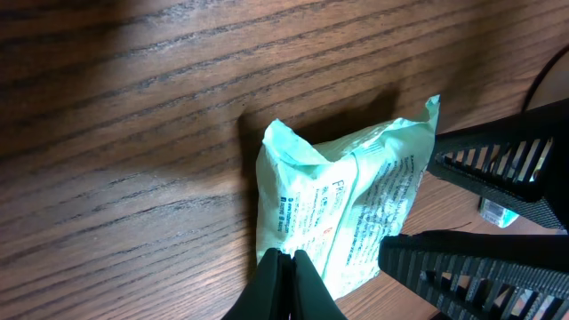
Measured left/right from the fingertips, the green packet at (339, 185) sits 18 mm to the right.
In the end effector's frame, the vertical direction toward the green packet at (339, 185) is up.
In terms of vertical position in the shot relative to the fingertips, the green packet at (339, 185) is further up.
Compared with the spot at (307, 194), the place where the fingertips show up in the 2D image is lower.
